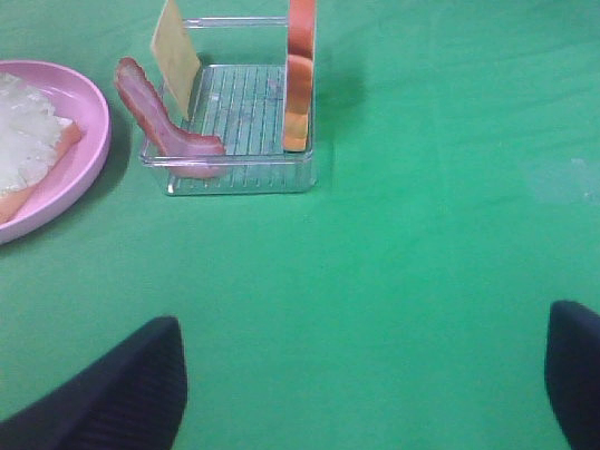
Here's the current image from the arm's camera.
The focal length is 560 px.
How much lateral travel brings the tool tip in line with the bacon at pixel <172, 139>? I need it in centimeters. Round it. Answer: Left 14 cm.
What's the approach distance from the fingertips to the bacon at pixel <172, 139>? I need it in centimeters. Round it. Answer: ~34 cm.
